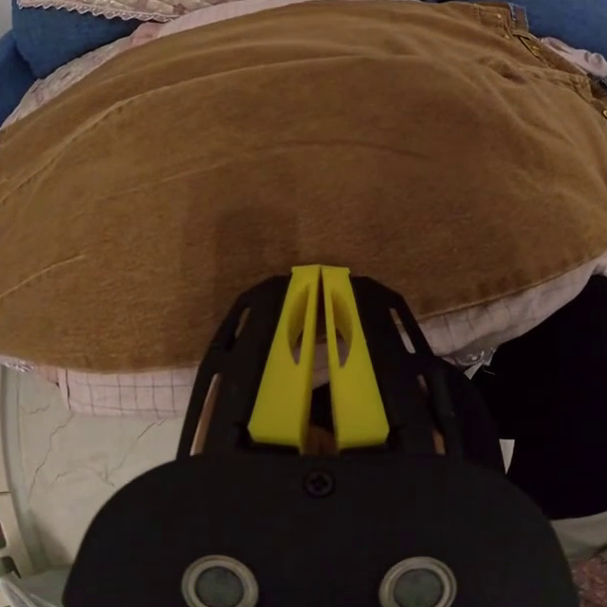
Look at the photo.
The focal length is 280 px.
**What is the Euclidean distance between pixel (509, 256) and pixel (332, 113)? Answer in mm. Use a full sentence.**
The distance of pixel (509, 256) from pixel (332, 113) is about 286 mm.

**Estimate depth: pixel (509, 256). Answer in mm. Use a full sentence.**
The photo places pixel (509, 256) at a depth of 255 mm.

**Is pixel (99, 357) nearer than 100 mm to the camera or not? Answer yes or no.**
no

**Is pixel (126, 60) less than 1000 mm out from the lens? Answer yes or no.**
yes

